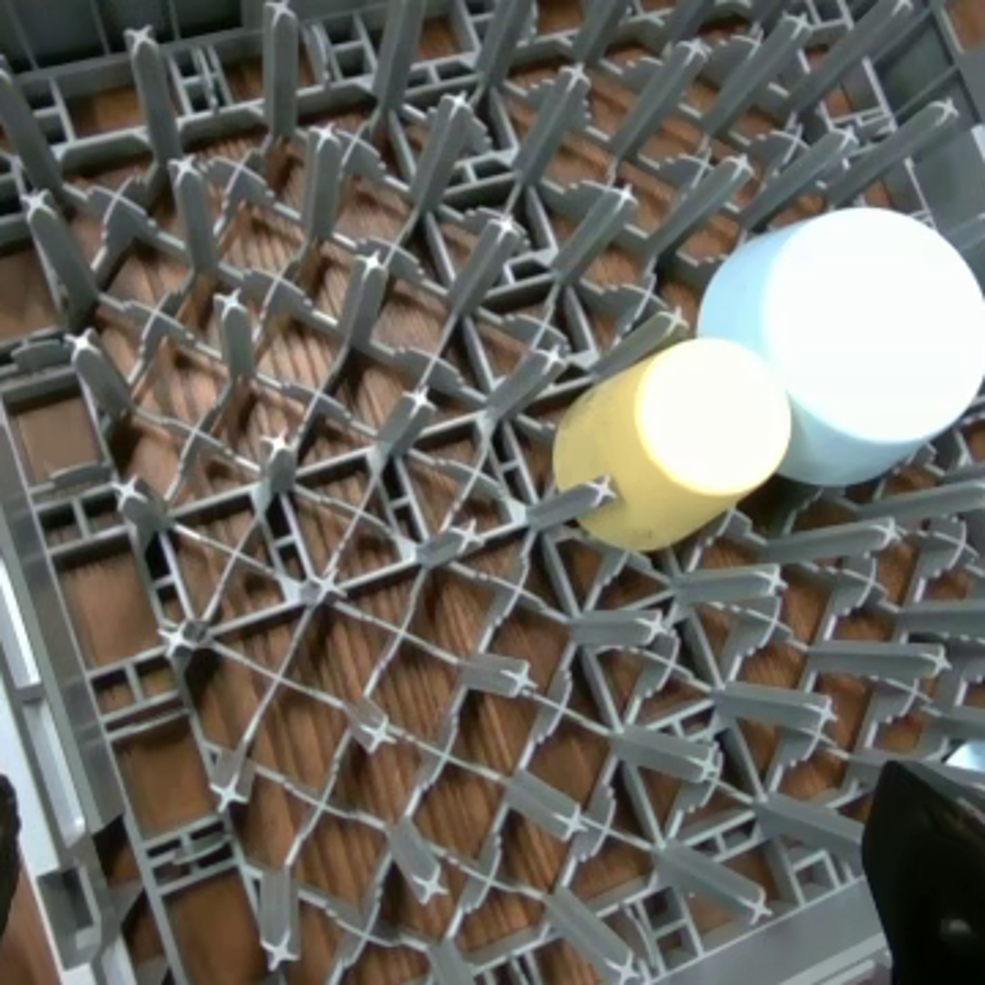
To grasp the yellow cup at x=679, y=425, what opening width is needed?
I'd estimate 6.7 cm.

